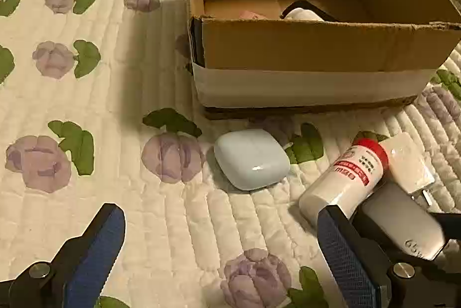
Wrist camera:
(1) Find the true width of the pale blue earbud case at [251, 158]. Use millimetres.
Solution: Close to 48 mm.
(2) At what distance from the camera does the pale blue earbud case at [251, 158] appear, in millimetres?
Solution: About 213 mm from the camera.
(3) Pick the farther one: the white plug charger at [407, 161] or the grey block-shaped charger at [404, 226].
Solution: The white plug charger is further.
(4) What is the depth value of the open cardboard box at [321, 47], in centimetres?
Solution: About 19.0 cm from the camera.
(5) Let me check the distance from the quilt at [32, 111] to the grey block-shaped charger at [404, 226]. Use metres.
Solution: Roughly 0.270 m in a straight line.
